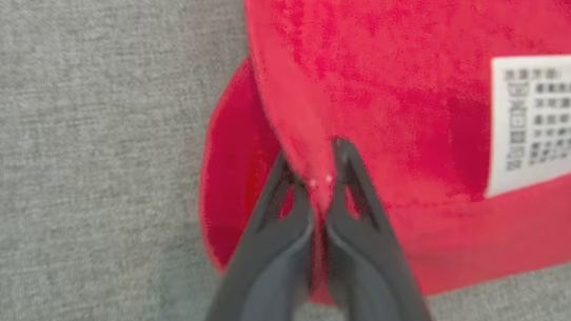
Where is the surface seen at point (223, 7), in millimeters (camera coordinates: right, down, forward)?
(-15, -39, 127)

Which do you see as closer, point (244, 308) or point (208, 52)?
point (244, 308)

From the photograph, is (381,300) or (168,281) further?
(168,281)

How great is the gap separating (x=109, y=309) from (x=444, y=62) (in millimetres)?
100

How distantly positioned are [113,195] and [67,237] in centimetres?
1.3

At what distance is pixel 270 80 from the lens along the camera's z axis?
11.3 cm

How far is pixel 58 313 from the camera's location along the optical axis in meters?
0.11

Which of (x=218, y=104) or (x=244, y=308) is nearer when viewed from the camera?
(x=244, y=308)

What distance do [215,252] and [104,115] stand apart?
40mm

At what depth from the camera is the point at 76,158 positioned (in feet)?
0.38

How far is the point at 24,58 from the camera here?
4.56 inches

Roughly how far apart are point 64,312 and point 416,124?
0.300 feet

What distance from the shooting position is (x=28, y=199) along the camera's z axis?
0.11m

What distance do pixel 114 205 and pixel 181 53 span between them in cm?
3.9

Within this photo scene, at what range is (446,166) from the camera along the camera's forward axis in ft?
0.42

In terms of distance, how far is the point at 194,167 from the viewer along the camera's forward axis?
118mm

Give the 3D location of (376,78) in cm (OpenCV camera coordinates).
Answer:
(2.3, -2.1, 13.0)

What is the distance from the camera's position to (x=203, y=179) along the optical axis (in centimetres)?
11.5

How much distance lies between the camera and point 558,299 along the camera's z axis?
131 mm

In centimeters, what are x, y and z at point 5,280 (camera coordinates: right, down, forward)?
(-5.7, 2.5, 10.8)

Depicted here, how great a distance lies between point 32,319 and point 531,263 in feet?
0.38
